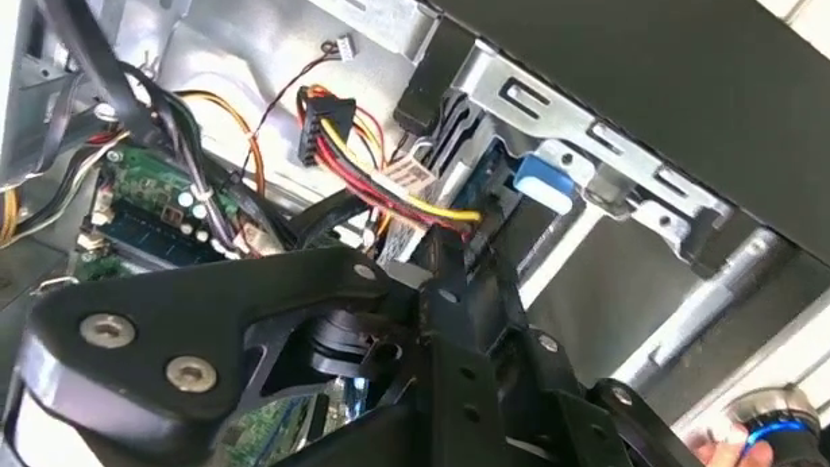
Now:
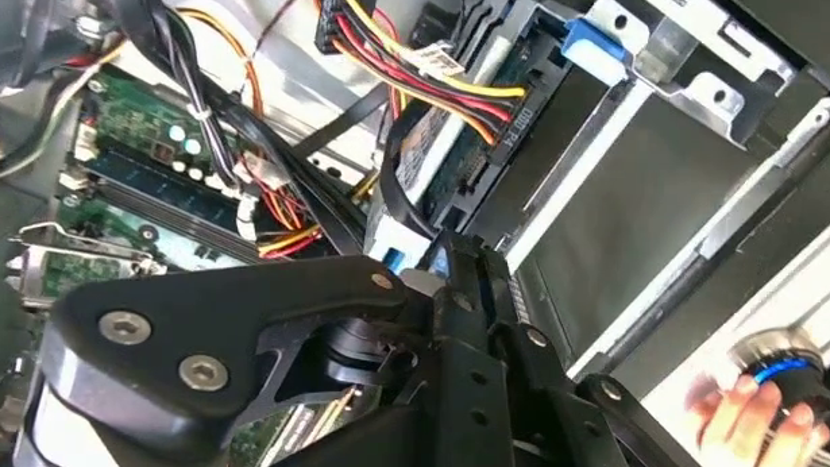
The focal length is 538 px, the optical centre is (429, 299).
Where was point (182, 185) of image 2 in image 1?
[190, 246]
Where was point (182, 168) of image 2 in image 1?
[190, 230]
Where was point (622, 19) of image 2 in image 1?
[569, 156]
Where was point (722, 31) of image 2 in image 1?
[658, 175]
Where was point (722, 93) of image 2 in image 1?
[667, 219]
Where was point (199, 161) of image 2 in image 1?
[205, 224]
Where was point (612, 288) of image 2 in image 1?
[586, 367]
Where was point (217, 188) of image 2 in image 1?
[220, 252]
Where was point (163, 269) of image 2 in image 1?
hidden
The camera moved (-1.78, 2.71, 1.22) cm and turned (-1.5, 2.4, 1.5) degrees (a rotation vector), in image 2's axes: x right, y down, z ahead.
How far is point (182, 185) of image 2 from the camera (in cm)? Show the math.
In image 1: (190, 246)
Lens distortion: small
Corrected for the turn = (190, 246) rotated by (1.5, -2.4, -1.5) degrees = (160, 237)
Parallax in y = 237 - 185 = 52 px
Pixels from centre = 237 - 299 = -62 px
Depth = (focal length * move down - pixels from centre * move ahead) / parallax = (538 * 2.71 - (-62) * 1.22) / 52 = (1457.98 - (-75.64)) / 52 = 1533.62 / 52 = 29.5 cm
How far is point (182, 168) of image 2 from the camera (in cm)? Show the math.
In image 1: (190, 230)
Lens distortion: small
Corrected for the turn = (190, 230) rotated by (1.5, -2.4, -1.5) degrees = (160, 221)
Parallax in y = 221 - 168 = 53 px
Pixels from centre = 221 - 299 = -78 px
Depth = (focal length * move down - pixels from centre * move ahead) / parallax = (538 * 2.71 - (-78) * 1.22) / 53 = (1457.98 - (-95.16)) / 53 = 1553.14 / 53 = 29.3 cm
